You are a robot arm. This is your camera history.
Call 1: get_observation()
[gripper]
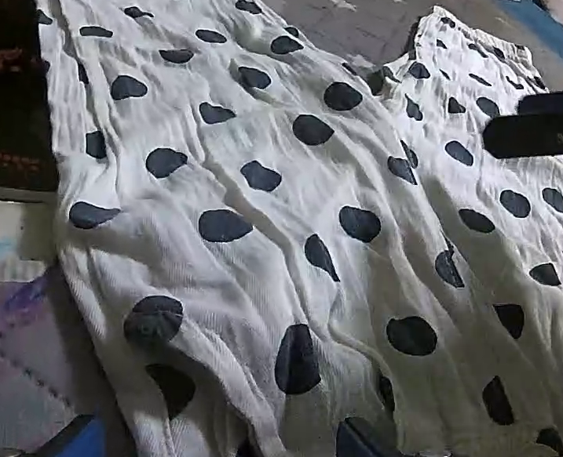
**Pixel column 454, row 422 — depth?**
0.185 metres.

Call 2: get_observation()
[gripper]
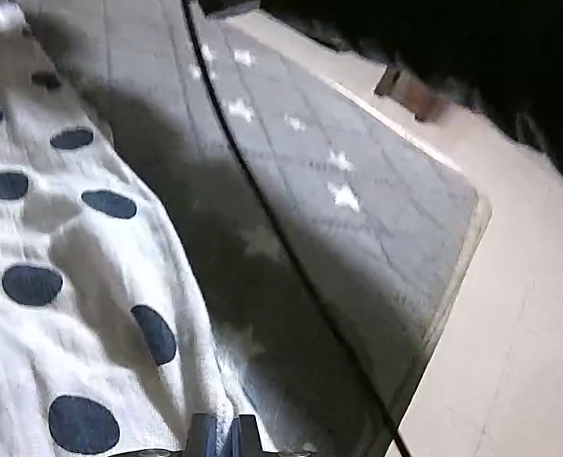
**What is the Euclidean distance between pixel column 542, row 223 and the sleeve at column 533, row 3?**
2.105 metres.

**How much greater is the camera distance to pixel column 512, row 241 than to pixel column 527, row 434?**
0.643 metres.

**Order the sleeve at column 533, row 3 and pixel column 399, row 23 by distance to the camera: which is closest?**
The sleeve at column 533, row 3.

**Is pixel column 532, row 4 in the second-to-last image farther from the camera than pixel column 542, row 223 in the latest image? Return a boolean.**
True

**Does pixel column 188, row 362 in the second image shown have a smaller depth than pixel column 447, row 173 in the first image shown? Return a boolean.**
True

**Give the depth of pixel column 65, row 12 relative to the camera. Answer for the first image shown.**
0.321 metres.

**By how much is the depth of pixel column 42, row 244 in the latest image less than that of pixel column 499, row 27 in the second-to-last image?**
0.424 metres.

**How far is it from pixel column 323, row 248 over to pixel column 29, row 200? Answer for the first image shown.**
0.116 metres.

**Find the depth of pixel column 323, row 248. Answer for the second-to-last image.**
0.210 metres.

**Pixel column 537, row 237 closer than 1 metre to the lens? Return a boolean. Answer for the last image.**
False

